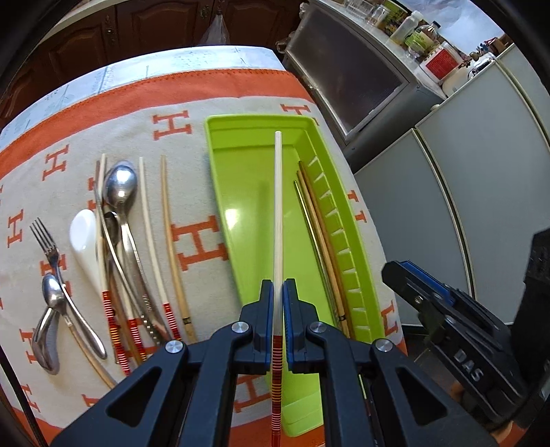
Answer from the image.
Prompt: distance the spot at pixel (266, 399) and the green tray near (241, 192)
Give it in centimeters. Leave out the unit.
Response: 21.2

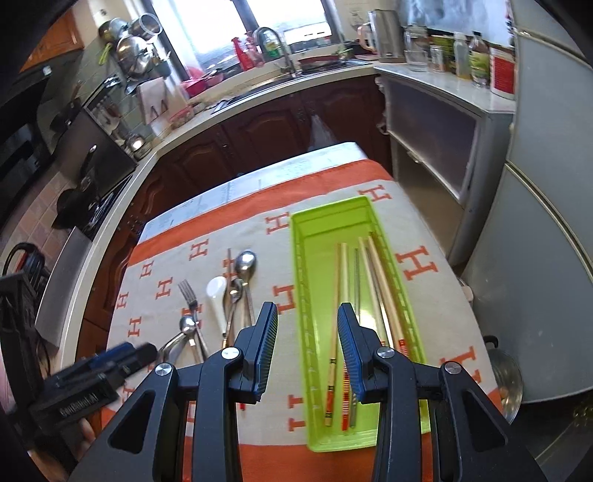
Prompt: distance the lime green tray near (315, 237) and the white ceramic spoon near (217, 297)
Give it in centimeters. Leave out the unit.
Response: 17.5

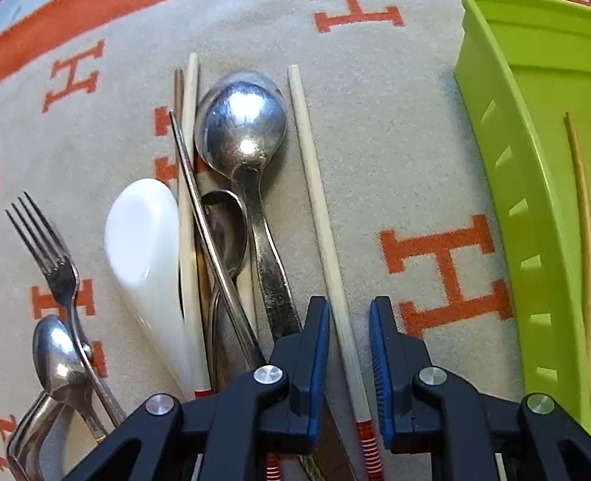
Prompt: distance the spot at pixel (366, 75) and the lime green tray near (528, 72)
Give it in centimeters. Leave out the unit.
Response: 8.7

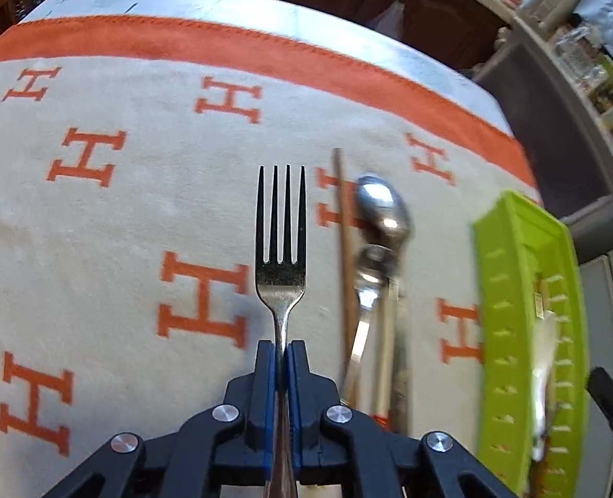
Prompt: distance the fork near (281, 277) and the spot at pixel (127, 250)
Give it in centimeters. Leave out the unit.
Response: 8.6

